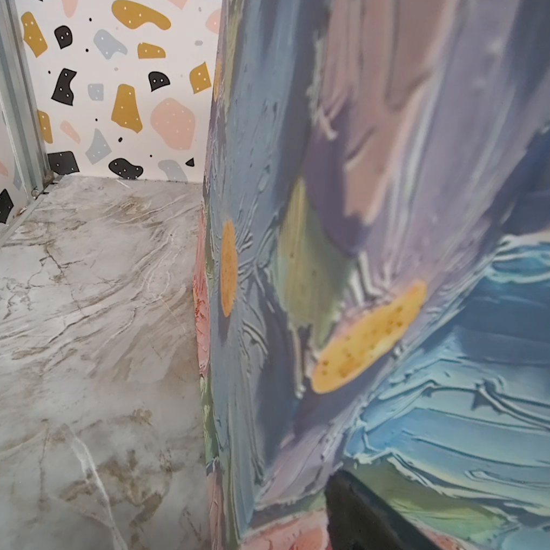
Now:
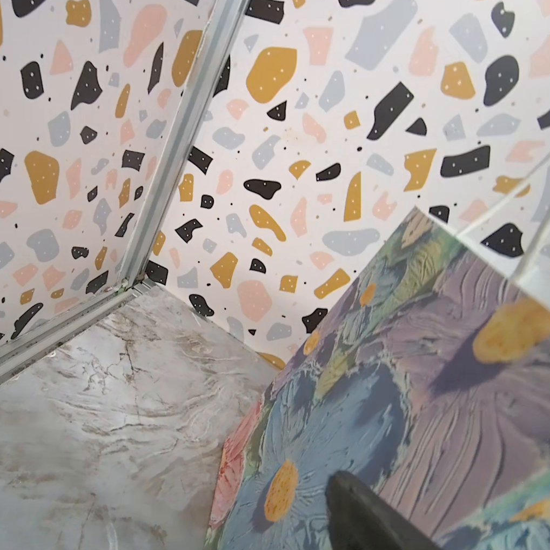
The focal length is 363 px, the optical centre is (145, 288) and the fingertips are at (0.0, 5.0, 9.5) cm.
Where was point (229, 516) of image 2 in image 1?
[210, 349]
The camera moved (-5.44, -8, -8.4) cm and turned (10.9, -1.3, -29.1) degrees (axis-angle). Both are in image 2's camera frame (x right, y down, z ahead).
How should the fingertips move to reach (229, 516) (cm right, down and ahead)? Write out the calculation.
Same point in image 1: (210, 349)
Lens distortion: small, but non-square pixels can throw off triangulation
Estimated depth ~ 27.8 cm
Right of the camera ~ 6.4 cm
Down from the camera ~ 16.3 cm
Offset = (right, down, depth) - fingertips = (6.4, 16.3, 27.8) - (0.0, 5.0, 9.5) = (6.4, 11.3, 18.3) cm
Would closing now pinch that exact spot? no
